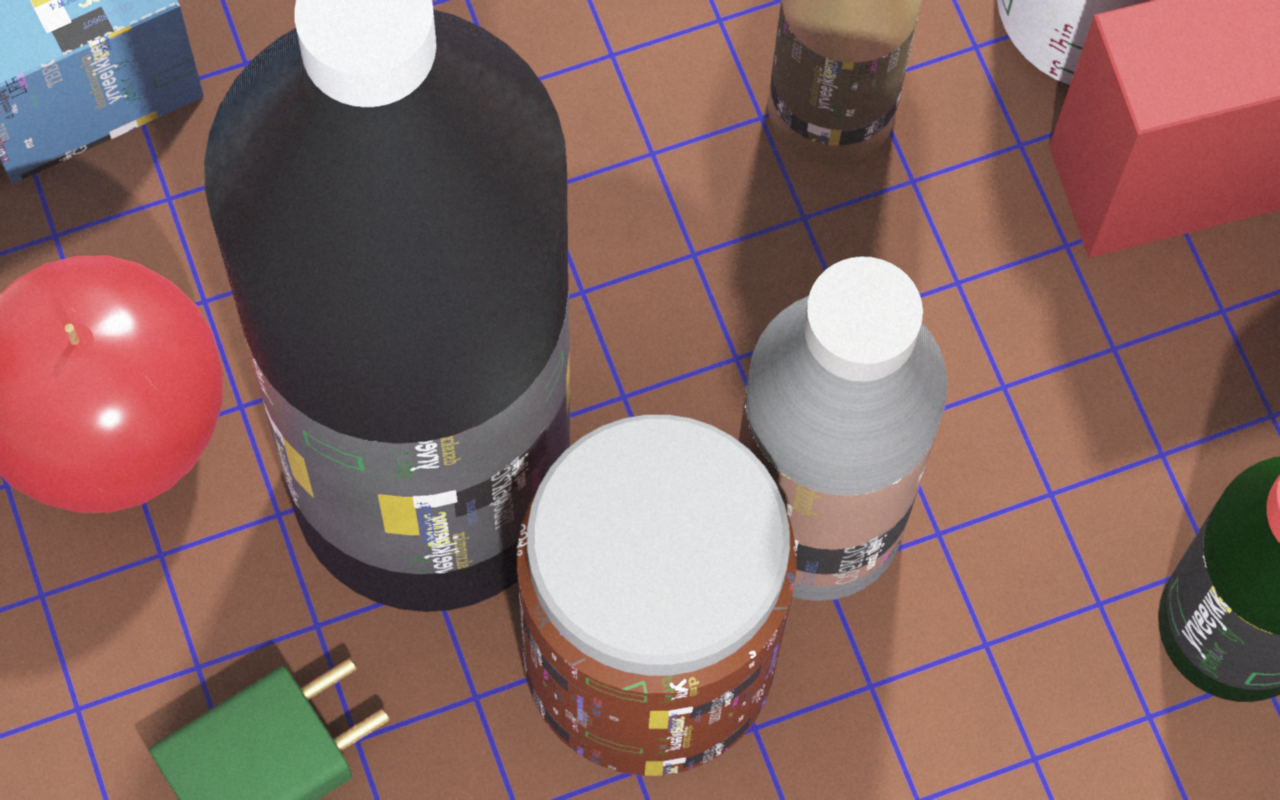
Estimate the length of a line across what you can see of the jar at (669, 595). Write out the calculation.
Physical span: about 7.5 cm
Opposite edges: (519, 595), (791, 595)
Span in the image = 791 - 519 = 272 px
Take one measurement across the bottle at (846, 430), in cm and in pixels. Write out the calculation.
Physical span: about 5.3 cm
Opposite edges: (744, 405), (930, 451)
Span in the image = sqrt((930 - 744)^2 + (451 - 405)^2) = 192 px
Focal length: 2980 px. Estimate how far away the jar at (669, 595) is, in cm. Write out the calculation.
Distance from the camera = focal length * physical span / span in the image = 2980 * 7.5 / 272 = 82.2 cm
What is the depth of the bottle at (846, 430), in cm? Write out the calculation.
Distance from the camera = focal length * physical span / span in the image = 2980 * 5.3 / 192 = 82.3 cm
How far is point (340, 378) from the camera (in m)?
0.741
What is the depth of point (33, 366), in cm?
87.6
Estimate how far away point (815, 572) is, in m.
0.902
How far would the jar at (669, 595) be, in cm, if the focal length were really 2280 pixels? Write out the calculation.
Distance from the camera = focal length * physical span / span in the image = 2280 * 7.5 / 272 = 62.9 cm
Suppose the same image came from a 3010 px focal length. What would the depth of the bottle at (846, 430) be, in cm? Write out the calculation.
Distance from the camera = focal length * physical span / span in the image = 3010 * 5.3 / 192 = 83.1 cm
